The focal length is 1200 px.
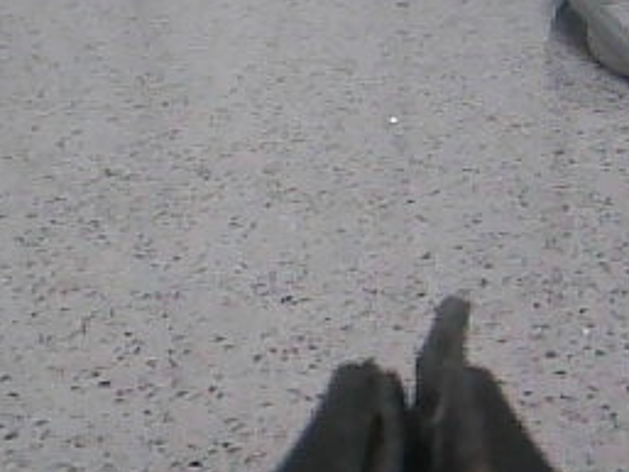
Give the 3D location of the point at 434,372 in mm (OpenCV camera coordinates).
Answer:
(12, 14, 120)

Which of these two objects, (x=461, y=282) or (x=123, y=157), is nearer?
(x=461, y=282)

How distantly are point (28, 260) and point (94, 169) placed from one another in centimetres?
5.6

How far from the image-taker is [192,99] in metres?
0.424

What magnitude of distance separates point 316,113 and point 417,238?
3.83 inches

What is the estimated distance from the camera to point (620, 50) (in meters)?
0.417

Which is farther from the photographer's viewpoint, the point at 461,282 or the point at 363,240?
the point at 363,240

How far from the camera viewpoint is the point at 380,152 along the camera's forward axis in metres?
0.377

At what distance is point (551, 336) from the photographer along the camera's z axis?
0.278 meters

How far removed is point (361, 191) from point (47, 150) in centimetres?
10.6

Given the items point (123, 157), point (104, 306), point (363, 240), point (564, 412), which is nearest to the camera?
point (564, 412)

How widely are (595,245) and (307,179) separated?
9.2 centimetres

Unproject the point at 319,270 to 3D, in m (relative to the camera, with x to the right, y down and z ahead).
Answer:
(0.001, 0.009, 0.311)

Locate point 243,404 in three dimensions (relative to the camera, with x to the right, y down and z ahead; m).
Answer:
(-0.015, 0.036, 0.261)

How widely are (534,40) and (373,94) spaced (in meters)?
0.084

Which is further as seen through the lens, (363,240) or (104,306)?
(363,240)

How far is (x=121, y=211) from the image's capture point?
13.72 inches

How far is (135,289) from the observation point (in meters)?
0.307

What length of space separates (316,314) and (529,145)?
11.7 cm

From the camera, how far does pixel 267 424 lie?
0.836 ft

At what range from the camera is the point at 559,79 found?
42.6cm

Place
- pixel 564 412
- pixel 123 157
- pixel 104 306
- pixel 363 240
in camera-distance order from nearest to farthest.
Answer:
pixel 564 412 < pixel 104 306 < pixel 363 240 < pixel 123 157

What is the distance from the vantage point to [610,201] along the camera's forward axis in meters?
0.338
